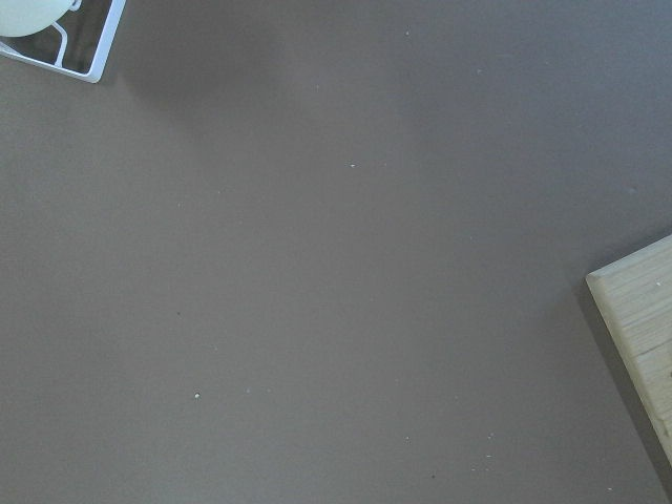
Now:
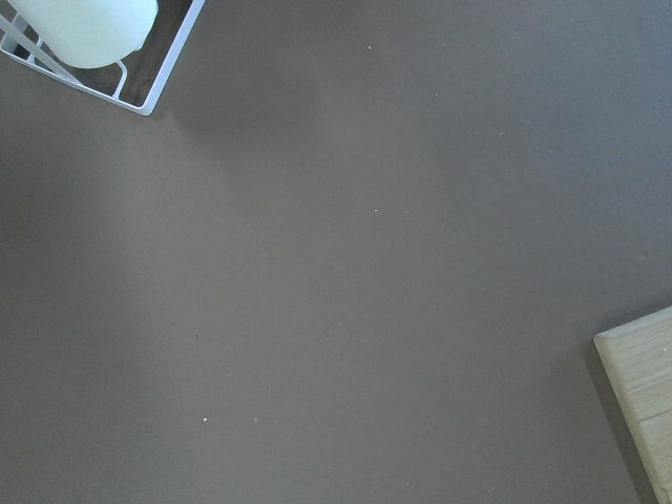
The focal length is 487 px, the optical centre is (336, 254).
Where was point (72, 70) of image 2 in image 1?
[7, 40]
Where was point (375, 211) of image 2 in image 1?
[351, 166]
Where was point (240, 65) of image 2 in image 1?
[191, 17]
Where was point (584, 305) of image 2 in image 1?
[574, 244]
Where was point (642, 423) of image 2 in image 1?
[637, 358]
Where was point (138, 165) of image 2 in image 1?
[93, 138]
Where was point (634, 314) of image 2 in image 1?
[626, 249]
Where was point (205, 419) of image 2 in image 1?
[197, 395]
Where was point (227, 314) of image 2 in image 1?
[207, 288]
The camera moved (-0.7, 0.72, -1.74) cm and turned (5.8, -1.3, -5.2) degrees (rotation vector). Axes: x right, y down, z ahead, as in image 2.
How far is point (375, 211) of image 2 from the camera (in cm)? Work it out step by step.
Match in image 1: (351, 166)
Lens distortion: small
With the camera's turn undone = (351, 166) rotated by (-5.8, 1.3, 5.2) degrees = (367, 218)
Parallax in x = 367 - 375 = -8 px, too small to triangulate
Depth ~ 38.6 cm
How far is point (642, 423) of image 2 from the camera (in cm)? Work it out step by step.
Match in image 1: (637, 358)
Lens distortion: small
With the camera's turn undone = (637, 358) rotated by (-5.8, 1.3, 5.2) degrees = (649, 442)
Parallax in y = 442 - 423 = 19 px
Pixels from centre = 442 - 254 = 188 px
Depth = (focal length * move down - pixels from centre * move ahead) / parallax = (487 * 0.72 - 188 * (-1.74)) / 19 = (350.64 - (-327.12)) / 19 = 677.76 / 19 = 35.7 cm
